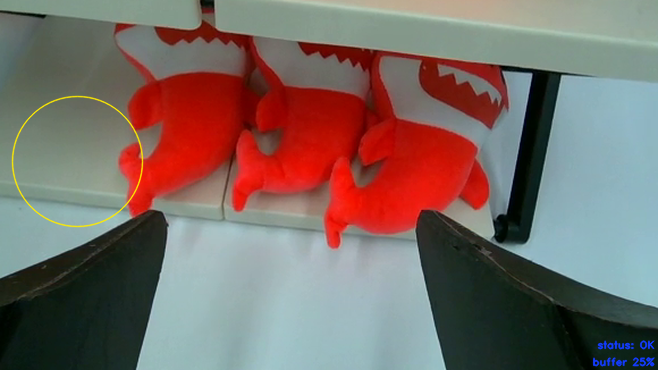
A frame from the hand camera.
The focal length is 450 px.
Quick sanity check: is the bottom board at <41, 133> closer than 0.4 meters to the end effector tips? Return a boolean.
true
